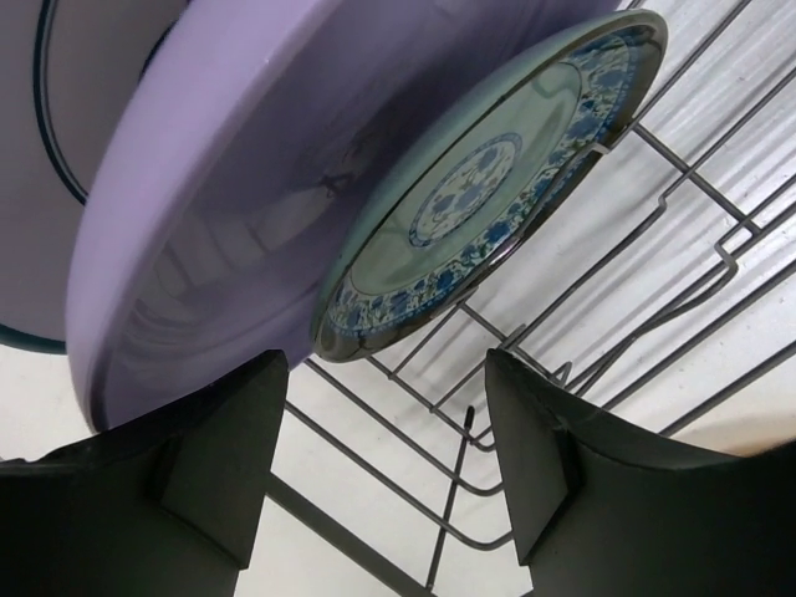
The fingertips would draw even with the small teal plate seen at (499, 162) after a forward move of 0.063 m.
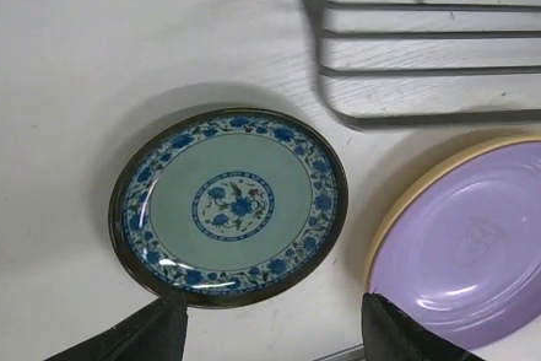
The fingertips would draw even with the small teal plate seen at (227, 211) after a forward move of 0.135 m.
